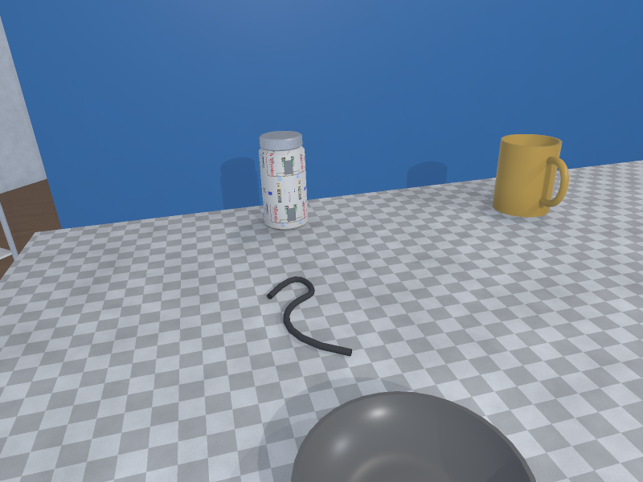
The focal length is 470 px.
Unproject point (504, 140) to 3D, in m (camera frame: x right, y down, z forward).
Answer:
(0.266, -0.147, 0.681)

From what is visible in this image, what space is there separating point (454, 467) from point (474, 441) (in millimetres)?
20

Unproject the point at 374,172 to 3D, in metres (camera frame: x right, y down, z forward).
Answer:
(0.105, -0.138, 0.939)

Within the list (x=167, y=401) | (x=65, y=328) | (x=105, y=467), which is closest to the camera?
(x=105, y=467)

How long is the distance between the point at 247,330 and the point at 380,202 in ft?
1.218

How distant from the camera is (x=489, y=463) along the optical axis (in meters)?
0.283

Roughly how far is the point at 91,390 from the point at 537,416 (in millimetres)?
340

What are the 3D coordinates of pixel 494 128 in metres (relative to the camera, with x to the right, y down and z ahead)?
(0.358, -0.232, 0.969)

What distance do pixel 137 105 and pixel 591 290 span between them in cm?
71.0

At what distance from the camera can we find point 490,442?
288mm

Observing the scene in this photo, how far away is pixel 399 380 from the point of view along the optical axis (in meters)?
0.373

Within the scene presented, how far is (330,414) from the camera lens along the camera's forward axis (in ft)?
0.996

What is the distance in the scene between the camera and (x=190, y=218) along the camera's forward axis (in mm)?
702

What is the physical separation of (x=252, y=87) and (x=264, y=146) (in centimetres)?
26.1

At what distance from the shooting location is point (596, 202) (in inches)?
28.01

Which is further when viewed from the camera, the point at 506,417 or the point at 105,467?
the point at 506,417

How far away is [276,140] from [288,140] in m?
0.015

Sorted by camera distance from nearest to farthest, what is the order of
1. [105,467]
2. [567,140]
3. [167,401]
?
[105,467] < [167,401] < [567,140]

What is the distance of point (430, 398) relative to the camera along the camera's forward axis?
31.5 centimetres

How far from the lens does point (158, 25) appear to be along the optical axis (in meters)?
0.740

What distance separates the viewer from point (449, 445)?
11.87 inches

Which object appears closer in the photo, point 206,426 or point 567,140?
point 206,426

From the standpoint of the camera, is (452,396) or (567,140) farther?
(567,140)
